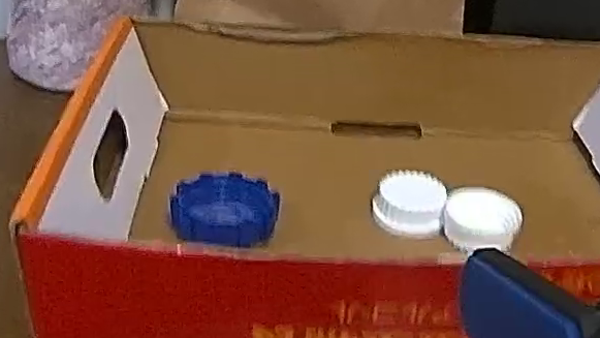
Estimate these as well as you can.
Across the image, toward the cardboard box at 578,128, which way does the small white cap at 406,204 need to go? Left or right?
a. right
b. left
a.

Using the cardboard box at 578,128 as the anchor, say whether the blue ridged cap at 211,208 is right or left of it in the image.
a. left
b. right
a.

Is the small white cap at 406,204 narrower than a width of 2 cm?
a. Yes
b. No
b.

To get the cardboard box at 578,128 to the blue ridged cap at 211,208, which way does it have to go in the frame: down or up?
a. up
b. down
b.

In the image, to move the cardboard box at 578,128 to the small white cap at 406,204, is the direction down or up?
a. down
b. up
a.

